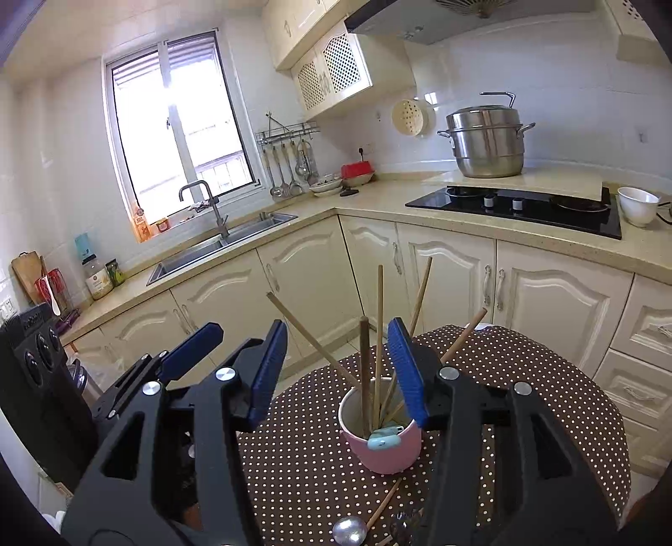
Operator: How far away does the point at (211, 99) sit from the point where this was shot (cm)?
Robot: ~131.9 centimeters
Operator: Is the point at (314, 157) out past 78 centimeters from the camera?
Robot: yes
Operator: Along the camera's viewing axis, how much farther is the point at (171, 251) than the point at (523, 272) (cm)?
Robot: ~75.1 centimeters
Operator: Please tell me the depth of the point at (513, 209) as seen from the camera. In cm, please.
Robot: ~60.6 centimeters
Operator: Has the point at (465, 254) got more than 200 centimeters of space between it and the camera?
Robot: no
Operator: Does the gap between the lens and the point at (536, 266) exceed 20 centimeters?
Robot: yes
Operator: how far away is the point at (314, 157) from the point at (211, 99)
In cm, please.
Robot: ~84.1 centimeters
